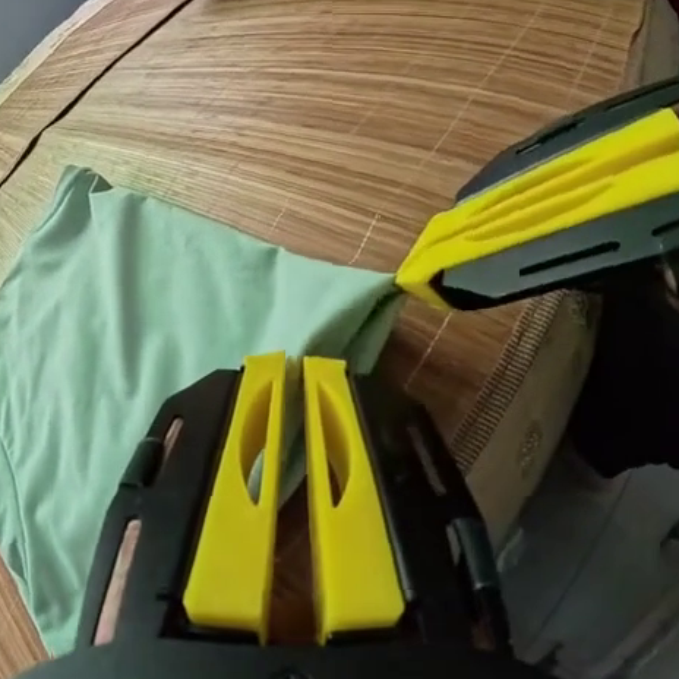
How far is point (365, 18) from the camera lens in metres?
0.451

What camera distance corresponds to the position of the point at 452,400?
23.2 centimetres

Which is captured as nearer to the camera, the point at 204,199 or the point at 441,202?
the point at 441,202

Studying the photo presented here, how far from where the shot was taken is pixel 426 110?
34.0 cm

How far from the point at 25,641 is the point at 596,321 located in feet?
1.784

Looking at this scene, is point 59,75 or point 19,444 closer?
point 19,444

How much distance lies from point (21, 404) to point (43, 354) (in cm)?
5.2

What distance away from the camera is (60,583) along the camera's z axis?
0.216 metres

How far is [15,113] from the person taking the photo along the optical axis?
2.571ft

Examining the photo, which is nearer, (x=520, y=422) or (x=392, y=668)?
(x=392, y=668)

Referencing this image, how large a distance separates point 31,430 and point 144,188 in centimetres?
28.0

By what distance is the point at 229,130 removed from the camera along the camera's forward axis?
16.17 inches

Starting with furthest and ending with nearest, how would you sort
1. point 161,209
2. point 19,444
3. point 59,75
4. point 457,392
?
1. point 59,75
2. point 161,209
3. point 19,444
4. point 457,392

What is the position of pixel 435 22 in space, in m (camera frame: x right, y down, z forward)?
(0.123, -0.375, 0.407)

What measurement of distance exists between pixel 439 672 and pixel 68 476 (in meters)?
0.304

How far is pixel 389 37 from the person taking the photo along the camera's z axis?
0.413 metres

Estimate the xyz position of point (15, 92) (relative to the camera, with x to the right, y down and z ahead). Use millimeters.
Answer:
(-988, -813, 915)

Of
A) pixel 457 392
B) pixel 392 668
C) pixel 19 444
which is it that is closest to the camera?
pixel 392 668

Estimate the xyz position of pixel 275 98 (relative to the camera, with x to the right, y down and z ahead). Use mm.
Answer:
(-64, -268, 414)

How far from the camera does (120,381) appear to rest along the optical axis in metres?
0.283

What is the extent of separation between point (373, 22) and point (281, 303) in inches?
16.50

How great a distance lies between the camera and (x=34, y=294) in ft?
1.201

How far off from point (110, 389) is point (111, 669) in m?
0.282
